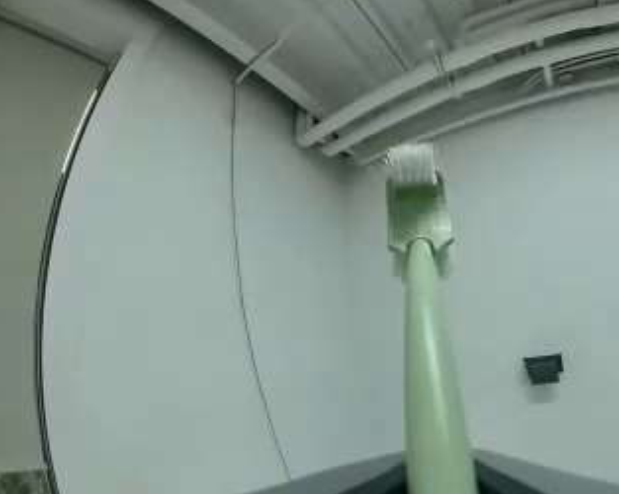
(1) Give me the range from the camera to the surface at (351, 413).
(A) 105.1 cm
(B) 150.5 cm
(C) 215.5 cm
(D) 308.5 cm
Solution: B
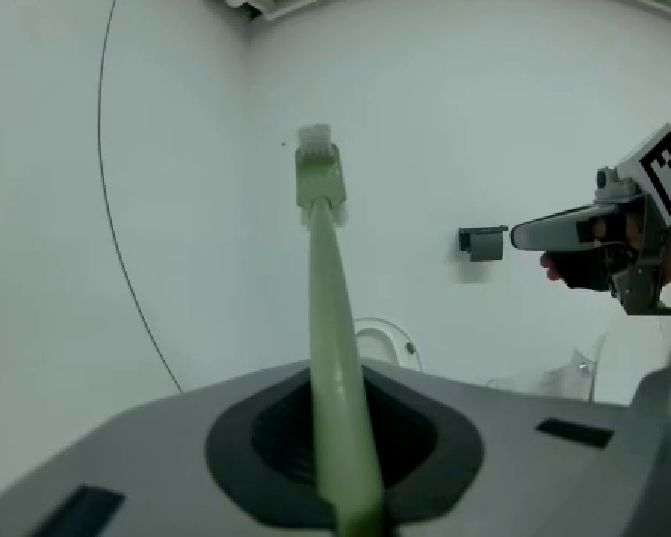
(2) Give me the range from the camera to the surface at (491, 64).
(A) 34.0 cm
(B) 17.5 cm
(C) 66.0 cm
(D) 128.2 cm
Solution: C
